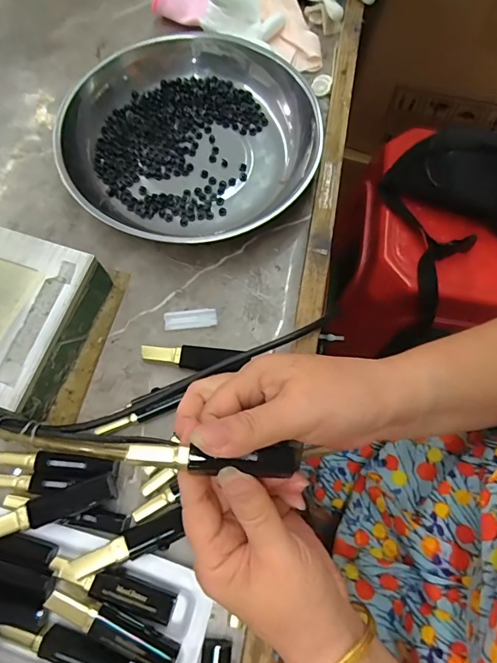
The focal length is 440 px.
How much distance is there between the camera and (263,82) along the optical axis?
15.54 inches

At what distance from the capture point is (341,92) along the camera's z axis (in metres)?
0.416

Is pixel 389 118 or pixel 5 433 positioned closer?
pixel 5 433

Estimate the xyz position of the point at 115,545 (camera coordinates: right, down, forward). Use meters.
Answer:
(-0.084, 0.134, 0.276)

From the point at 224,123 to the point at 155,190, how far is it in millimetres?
101

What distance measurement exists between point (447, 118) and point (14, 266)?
691 mm

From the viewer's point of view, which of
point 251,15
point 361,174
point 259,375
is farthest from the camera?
point 361,174

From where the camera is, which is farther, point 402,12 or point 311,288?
point 402,12

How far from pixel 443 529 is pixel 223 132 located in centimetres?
38.3

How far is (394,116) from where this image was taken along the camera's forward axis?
728mm

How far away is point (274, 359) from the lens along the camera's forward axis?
0.244m

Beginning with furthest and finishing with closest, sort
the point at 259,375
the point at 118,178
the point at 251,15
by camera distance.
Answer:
the point at 251,15 → the point at 118,178 → the point at 259,375

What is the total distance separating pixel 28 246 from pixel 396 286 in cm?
43.1

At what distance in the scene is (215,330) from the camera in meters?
0.352

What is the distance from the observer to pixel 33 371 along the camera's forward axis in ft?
0.960

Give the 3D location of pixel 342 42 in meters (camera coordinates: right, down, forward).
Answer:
(0.092, -0.283, 0.430)

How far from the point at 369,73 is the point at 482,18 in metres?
0.160

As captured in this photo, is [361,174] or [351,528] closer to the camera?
[351,528]

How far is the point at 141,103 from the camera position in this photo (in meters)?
0.431

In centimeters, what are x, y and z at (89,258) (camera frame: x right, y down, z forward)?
(-11.7, -5.4, 32.2)

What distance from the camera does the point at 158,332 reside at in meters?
0.352

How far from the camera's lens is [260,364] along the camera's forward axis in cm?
24.4

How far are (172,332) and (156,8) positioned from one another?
358mm
